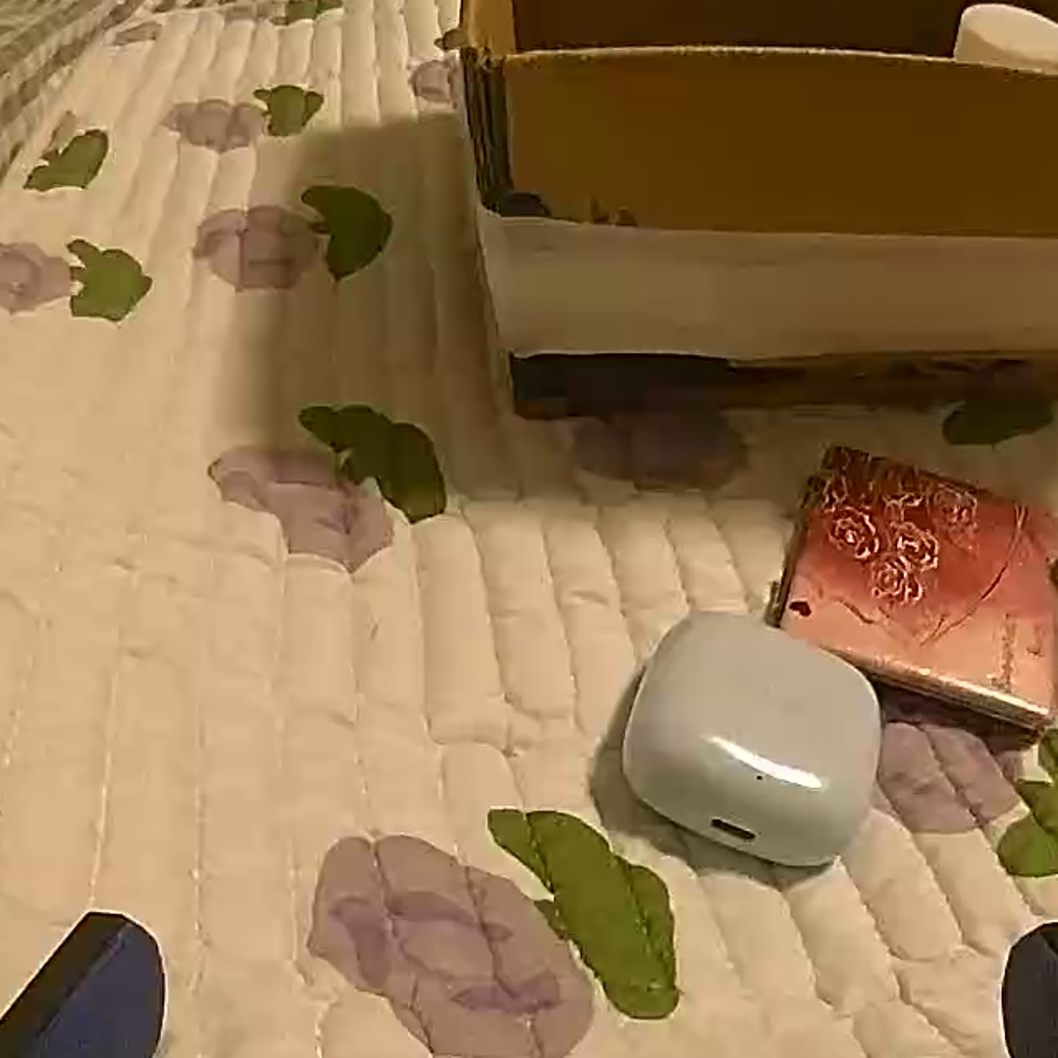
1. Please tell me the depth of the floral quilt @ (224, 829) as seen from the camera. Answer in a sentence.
That's 14.3 centimetres.
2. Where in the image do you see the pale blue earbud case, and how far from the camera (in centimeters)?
(750, 738), 18.6 centimetres
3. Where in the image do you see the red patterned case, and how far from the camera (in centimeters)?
(929, 581), 22.9 centimetres
